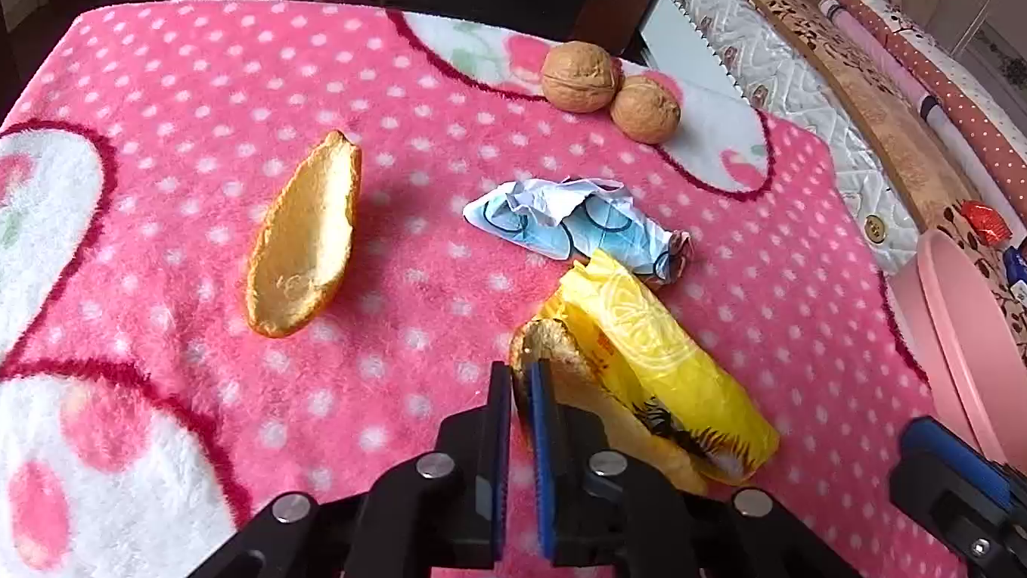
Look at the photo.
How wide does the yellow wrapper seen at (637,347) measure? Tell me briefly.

Maybe 29 mm.

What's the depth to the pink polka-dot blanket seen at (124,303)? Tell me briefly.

Around 106 mm.

